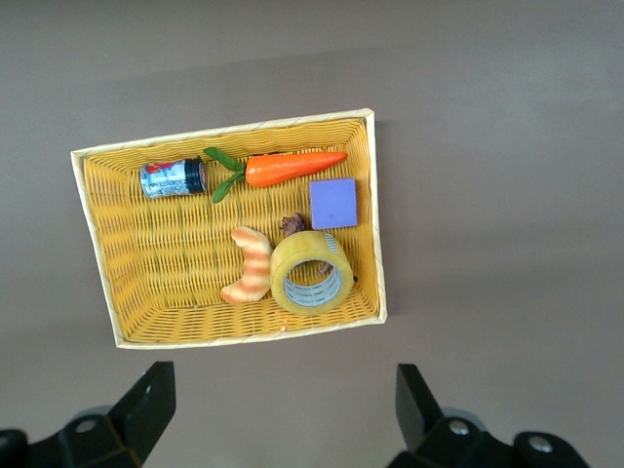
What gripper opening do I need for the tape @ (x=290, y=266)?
Roughly 10.7 cm.

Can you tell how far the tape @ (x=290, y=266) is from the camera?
Around 49.0 cm.

